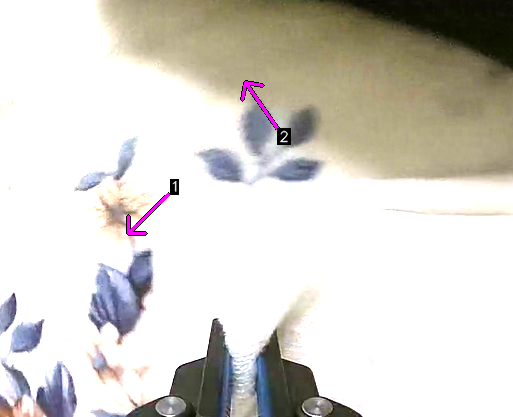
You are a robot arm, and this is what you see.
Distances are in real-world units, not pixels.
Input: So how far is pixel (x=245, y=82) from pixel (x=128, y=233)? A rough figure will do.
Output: Around 9 centimetres, point to point.
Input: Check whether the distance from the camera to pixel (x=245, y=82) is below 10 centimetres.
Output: no
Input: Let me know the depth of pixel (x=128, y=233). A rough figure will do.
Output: Maybe 18 centimetres.
